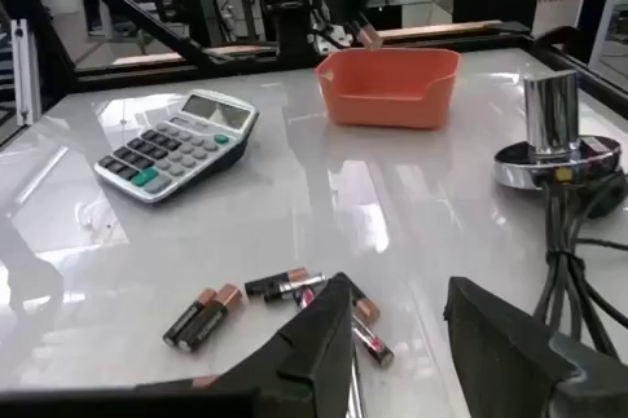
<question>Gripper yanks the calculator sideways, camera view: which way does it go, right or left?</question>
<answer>right</answer>
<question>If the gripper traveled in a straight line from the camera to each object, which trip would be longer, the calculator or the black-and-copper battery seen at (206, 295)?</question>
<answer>the calculator</answer>
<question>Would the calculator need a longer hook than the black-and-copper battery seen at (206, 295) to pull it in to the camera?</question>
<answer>yes</answer>
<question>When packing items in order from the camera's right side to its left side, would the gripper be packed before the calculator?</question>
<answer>yes</answer>
